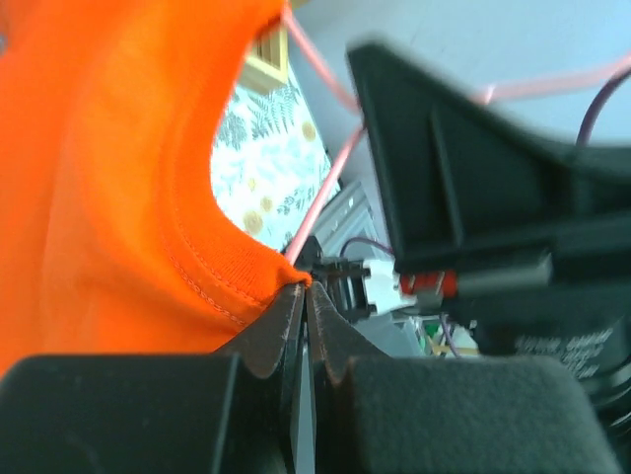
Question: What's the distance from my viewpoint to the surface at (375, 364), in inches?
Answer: roughly 1.3 inches

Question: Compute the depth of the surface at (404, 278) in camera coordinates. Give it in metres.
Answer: roughly 0.142 metres

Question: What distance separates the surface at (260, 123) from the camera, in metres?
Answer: roughly 0.580 metres

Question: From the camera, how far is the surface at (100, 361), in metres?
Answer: roughly 0.034 metres

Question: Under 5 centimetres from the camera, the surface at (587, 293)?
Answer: no

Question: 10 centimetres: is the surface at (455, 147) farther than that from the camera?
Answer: yes

